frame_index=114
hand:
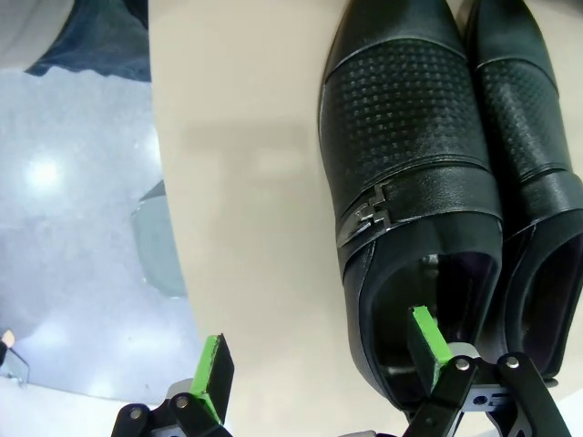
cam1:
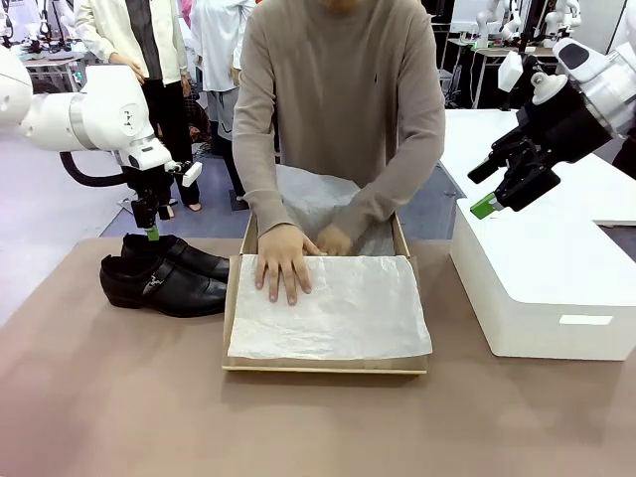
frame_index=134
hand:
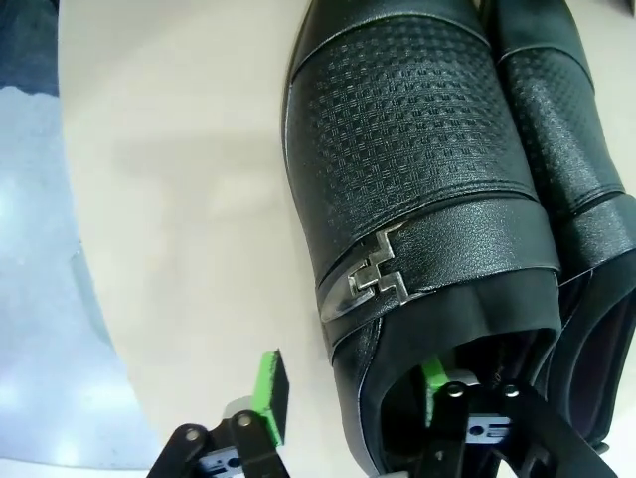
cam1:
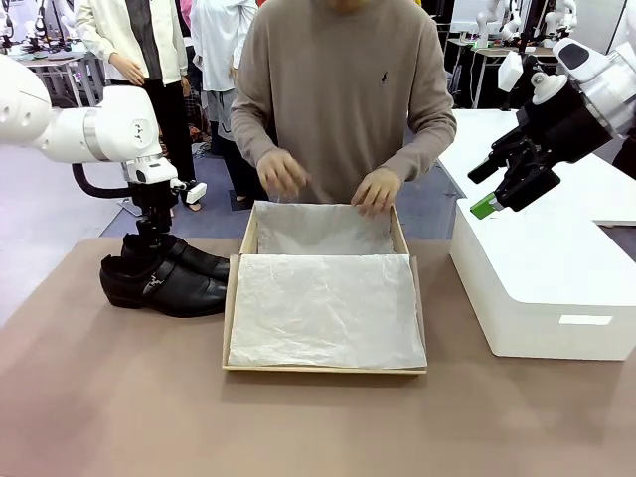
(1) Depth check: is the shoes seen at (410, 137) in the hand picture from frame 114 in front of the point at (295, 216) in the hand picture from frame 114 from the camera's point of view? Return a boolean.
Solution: True
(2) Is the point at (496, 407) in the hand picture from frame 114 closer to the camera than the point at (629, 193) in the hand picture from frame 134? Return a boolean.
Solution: True
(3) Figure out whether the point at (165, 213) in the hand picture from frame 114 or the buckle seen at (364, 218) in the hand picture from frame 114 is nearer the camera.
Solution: The buckle seen at (364, 218) in the hand picture from frame 114.
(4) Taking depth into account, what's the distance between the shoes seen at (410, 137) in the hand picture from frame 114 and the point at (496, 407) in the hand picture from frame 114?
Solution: 119 mm.
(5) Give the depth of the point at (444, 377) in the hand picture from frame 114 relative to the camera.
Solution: 85 mm.
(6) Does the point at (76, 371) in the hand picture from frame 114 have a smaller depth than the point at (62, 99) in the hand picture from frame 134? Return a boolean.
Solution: False
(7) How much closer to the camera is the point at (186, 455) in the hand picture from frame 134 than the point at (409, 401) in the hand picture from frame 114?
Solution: 73 mm.
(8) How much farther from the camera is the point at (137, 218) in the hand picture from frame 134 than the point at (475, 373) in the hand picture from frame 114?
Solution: 73 mm.
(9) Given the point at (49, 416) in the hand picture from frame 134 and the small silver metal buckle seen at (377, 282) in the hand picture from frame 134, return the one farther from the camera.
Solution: The point at (49, 416) in the hand picture from frame 134.
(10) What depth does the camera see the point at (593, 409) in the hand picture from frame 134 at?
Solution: 150 mm.
